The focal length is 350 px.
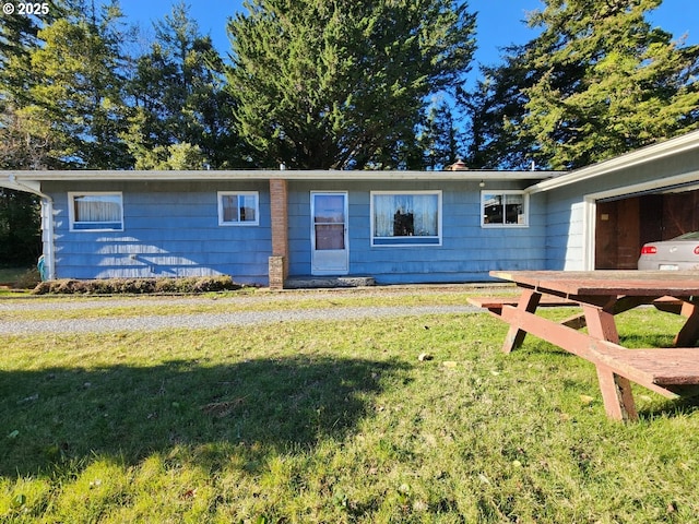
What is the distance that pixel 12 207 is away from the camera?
15.9 meters

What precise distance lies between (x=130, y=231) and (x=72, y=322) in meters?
4.30

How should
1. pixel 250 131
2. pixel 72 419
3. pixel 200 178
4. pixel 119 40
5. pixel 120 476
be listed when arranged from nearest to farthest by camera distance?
1. pixel 120 476
2. pixel 72 419
3. pixel 200 178
4. pixel 250 131
5. pixel 119 40

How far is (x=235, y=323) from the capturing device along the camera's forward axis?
194 inches

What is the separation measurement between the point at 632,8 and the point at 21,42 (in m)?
30.3

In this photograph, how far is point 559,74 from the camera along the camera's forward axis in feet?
61.4

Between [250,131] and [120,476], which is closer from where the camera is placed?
[120,476]

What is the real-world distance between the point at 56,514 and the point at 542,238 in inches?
426

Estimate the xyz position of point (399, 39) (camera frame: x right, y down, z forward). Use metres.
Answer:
(2.26, -10.13, 15.88)

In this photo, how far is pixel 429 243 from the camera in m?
9.52

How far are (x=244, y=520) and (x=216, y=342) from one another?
2768 mm

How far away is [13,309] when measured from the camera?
618cm

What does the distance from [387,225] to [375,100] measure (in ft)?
26.5

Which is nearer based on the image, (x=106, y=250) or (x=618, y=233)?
(x=106, y=250)

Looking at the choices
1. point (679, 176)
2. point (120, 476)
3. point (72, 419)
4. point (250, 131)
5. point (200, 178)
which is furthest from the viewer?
point (250, 131)

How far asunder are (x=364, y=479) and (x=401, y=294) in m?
5.88

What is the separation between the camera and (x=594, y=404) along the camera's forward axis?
2354 millimetres

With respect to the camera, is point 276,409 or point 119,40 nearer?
point 276,409

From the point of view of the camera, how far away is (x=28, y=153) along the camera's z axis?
15.7 metres

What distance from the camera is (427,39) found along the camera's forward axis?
16734 millimetres

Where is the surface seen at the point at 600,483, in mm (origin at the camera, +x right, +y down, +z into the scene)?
(1183, 1044, 1646)

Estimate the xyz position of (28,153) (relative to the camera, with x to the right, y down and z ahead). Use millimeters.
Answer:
(-14397, -4881, 15656)

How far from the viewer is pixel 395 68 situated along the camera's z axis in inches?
600
